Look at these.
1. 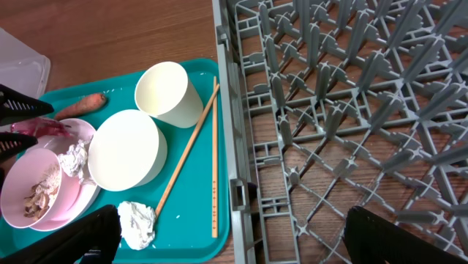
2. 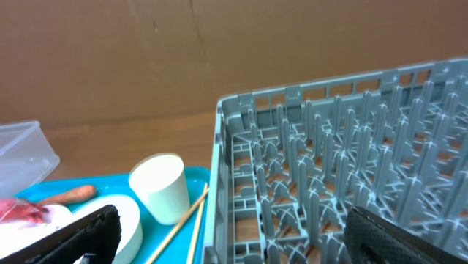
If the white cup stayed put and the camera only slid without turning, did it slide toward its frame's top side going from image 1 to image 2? Yes
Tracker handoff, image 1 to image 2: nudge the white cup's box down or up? Down
